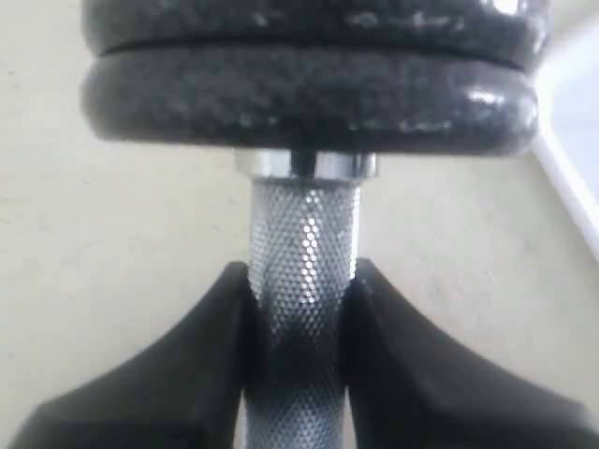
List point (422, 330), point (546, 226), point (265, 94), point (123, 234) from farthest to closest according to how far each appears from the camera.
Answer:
point (546, 226) → point (123, 234) → point (422, 330) → point (265, 94)

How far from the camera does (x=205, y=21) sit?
0.218 feet

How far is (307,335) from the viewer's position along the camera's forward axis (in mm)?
98

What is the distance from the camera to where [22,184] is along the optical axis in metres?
0.177

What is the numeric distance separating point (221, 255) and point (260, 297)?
90mm

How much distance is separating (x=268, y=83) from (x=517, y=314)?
0.191 metres

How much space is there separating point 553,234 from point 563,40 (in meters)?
0.106

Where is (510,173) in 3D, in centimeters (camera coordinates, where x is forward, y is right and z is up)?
(22.4, 10.3, 1.5)

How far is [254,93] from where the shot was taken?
0.213ft

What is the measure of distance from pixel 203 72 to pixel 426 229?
0.162 meters

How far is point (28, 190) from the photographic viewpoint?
177 mm

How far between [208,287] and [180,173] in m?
0.048

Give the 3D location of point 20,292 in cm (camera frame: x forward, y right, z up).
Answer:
(17.0, -10.1, -3.2)

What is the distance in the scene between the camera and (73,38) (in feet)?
0.629

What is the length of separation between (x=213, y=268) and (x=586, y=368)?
0.175 metres

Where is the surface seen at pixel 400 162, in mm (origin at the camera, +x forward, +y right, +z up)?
(213, 47, 19)

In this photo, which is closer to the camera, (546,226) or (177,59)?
(177,59)

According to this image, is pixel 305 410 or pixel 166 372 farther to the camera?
pixel 305 410

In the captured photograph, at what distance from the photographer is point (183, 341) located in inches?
3.24

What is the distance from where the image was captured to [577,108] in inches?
9.45

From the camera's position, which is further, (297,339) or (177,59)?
(297,339)

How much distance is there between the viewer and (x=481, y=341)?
0.671 feet

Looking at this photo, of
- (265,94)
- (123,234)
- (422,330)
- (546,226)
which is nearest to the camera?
(265,94)
